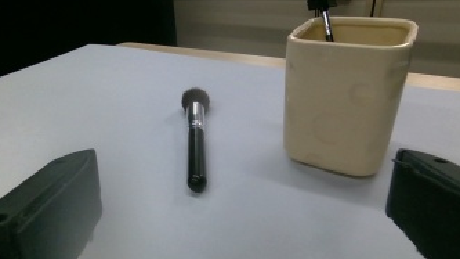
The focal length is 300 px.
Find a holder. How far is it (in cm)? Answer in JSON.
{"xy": [347, 92], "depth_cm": 20.5}
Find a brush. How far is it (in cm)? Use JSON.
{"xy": [195, 137], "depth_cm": 29.0}
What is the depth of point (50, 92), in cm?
46.4
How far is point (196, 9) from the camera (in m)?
1.72
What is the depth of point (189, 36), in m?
1.84
